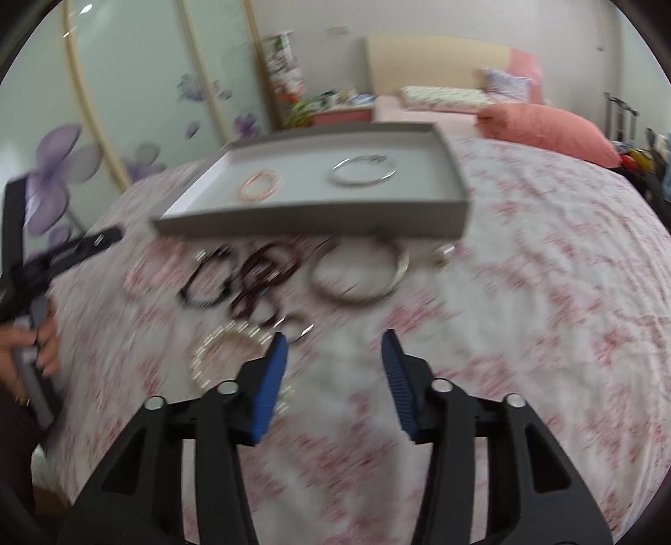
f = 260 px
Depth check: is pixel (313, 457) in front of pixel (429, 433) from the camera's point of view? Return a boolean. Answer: False
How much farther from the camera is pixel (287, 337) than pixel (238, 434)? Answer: 9.2 cm behind.
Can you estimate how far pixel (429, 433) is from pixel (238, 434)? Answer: They're about 5.6 cm apart.
